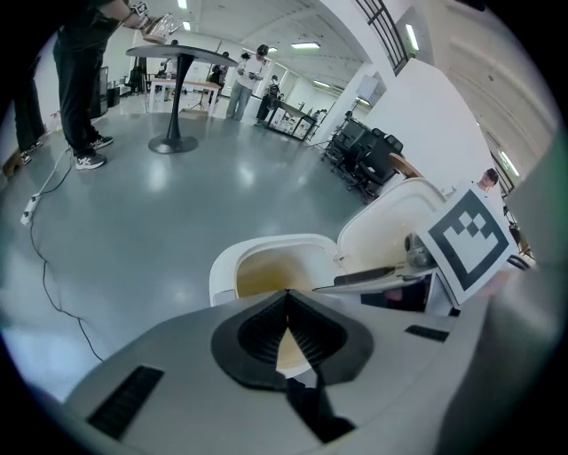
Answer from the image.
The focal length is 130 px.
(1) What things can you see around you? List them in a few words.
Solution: People, tables, office chairs, white container, power strip, black-and-white marker
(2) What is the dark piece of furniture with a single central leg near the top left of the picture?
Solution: It is a tall round pedestal table.
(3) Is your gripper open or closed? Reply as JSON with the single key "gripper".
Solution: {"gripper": "closed"}
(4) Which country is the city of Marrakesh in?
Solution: Marrakesh is in Morocco.
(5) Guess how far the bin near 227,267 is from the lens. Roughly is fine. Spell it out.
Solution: seven inches
